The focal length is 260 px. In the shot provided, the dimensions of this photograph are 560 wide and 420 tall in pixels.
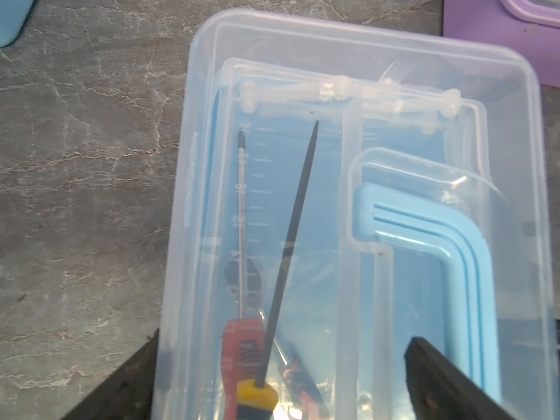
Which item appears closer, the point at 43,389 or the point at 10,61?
the point at 43,389

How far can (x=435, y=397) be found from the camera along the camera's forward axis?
78 mm

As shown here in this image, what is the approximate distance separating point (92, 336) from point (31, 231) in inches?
3.38

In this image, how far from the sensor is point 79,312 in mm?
189

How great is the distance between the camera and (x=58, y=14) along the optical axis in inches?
8.29

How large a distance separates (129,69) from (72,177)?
3.67 inches

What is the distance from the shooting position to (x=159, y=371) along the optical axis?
0.09m

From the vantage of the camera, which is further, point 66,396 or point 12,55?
point 12,55

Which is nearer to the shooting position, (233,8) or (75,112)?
(75,112)

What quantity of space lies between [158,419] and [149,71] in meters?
0.23

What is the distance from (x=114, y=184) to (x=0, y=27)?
135mm

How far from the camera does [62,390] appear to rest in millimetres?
183

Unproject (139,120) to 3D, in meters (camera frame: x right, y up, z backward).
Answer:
(-0.113, 0.067, -0.208)

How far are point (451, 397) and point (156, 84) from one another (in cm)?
25.1

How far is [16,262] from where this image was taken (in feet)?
0.62

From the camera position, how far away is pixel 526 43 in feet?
0.68

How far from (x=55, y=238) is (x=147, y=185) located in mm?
75

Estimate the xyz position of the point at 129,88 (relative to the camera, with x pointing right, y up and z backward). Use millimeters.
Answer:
(-123, 93, -210)

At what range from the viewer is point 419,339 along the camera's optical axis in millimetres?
91

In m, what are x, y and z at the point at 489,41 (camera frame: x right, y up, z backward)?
(0.171, 0.130, -0.213)

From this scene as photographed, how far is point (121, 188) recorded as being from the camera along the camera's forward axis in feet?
0.66
